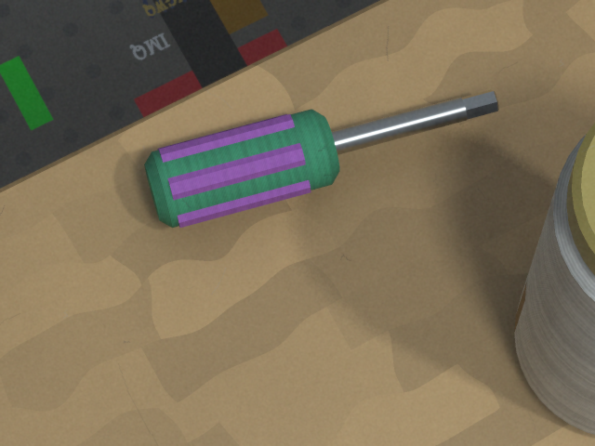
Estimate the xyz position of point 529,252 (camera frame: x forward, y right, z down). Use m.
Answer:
(0.682, 0.068, 0.009)

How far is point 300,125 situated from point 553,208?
121 mm

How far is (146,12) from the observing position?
164.8 cm

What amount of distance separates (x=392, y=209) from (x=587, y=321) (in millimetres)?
122

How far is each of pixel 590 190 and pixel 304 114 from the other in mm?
144

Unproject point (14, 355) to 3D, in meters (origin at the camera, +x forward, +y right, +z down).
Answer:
(0.671, -0.082, 0.038)

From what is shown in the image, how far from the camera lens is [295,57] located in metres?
0.701

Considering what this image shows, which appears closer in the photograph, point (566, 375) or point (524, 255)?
point (566, 375)

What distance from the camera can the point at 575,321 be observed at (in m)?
0.584

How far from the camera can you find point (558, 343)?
609 mm

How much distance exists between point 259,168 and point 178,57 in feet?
3.215

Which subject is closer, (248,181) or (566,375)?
(566,375)

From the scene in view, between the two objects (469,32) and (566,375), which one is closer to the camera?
(566,375)

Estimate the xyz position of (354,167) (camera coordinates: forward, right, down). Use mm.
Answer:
(690, 17, -16)

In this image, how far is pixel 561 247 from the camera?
565 mm

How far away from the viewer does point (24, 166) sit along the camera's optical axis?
1610mm

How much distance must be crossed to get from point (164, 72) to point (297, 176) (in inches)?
38.31

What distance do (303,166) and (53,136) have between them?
96.6 centimetres

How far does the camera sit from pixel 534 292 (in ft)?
2.019

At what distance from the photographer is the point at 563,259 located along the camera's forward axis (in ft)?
1.851

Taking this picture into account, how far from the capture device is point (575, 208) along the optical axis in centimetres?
54.9
